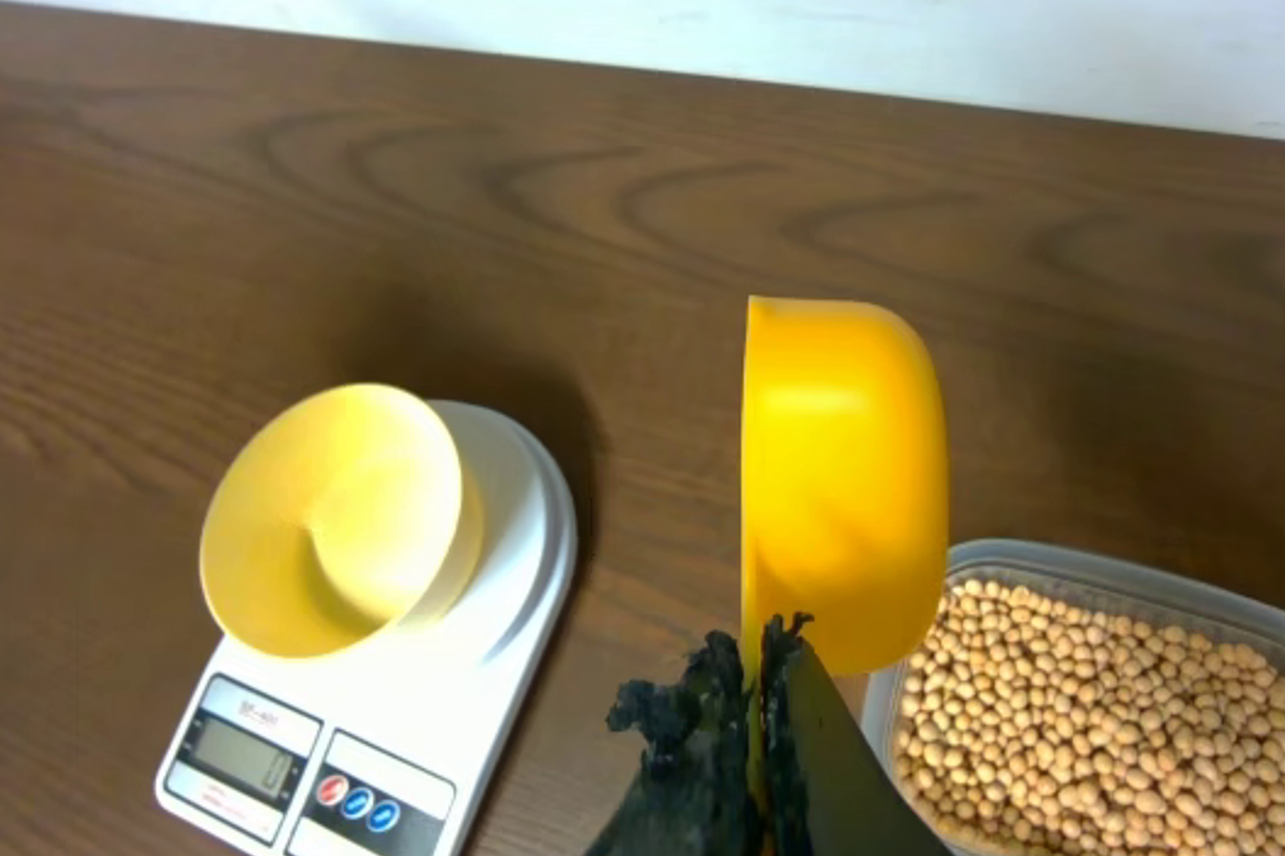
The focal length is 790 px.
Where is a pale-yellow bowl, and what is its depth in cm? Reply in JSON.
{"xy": [335, 518], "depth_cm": 37.3}
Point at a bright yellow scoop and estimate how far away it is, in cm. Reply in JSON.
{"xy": [847, 479], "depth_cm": 10.4}
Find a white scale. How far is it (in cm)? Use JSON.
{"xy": [323, 771], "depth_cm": 34.8}
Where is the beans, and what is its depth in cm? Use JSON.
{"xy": [1103, 725], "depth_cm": 27.9}
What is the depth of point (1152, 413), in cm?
37.7
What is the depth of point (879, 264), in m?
0.432
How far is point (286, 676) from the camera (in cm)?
36.5
